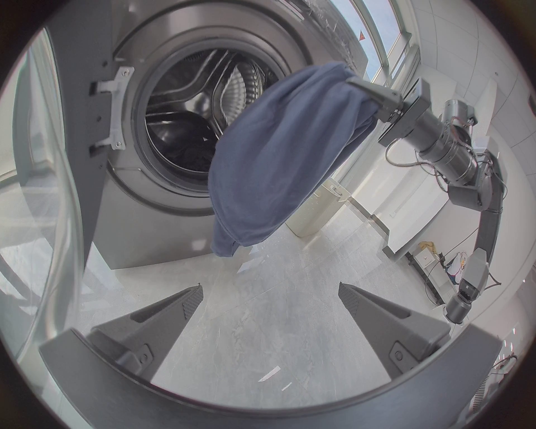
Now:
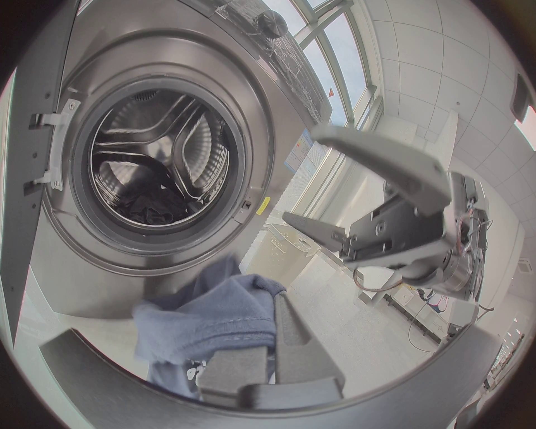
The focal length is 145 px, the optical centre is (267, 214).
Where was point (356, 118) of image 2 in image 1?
[391, 64]
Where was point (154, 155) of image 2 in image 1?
[193, 110]
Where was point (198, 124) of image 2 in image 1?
[232, 75]
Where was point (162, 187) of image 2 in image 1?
[205, 139]
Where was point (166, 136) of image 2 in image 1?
[203, 91]
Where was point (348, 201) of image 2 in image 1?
[381, 152]
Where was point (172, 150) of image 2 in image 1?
[211, 103]
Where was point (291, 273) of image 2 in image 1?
[324, 217]
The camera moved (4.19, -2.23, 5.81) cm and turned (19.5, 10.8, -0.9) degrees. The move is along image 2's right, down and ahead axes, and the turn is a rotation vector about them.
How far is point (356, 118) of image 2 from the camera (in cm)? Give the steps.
Same point in image 1: (391, 64)
Lens distortion: too large to triangulate
Estimated depth ≈ 176.3 cm
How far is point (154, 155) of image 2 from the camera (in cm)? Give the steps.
Same point in image 1: (193, 110)
Lens distortion: too large to triangulate
Estimated depth ≈ 37.0 cm
